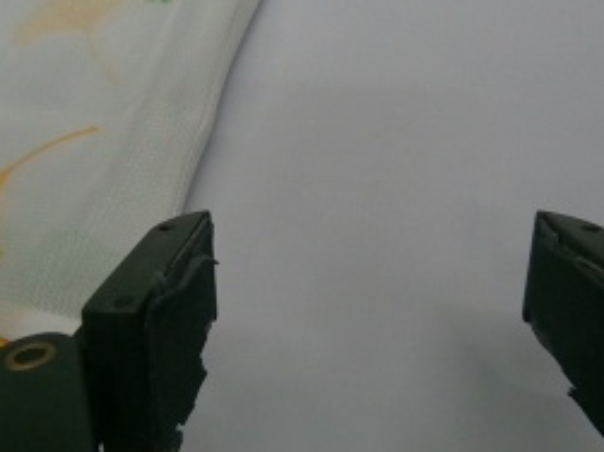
Question: How far is pixel <443, 159> from where the picture was taken?
Answer: 15 cm

Question: Could you tell me how far apart pixel <511, 402> and pixel <44, 44> really are?
Answer: 19 cm

Question: What's farther from the viewpoint: pixel <511, 402> or pixel <44, 44>?
Answer: pixel <44, 44>

Question: which one closer to camera, pixel <37, 37> or pixel <362, 282>?
Answer: pixel <362, 282>

Question: Given 20 cm, is pixel <326, 284> nearer the camera than that? (yes/no)
Answer: yes

Question: Could you estimate how far pixel <504, 284> is from the camera?
Answer: 13 cm

